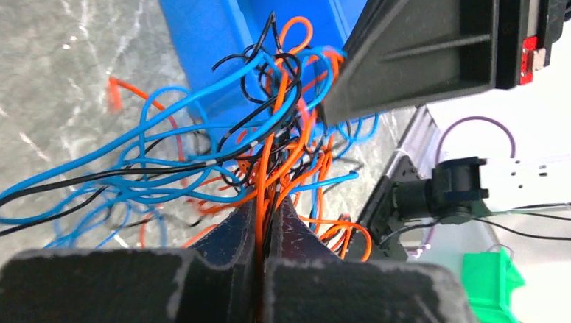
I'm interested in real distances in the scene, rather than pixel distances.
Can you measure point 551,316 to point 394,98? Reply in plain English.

The distance of point 551,316 from point 394,98 is about 138.6 cm.

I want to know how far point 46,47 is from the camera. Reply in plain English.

From the viewpoint of this photo, point 46,47 is 25.3 cm away.

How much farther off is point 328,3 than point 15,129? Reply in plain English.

The depth gap between point 15,129 and the farther point 328,3 is 10.9 cm.

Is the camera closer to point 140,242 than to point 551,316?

yes

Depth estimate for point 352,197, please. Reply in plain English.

Point 352,197 sits 47.9 cm from the camera.

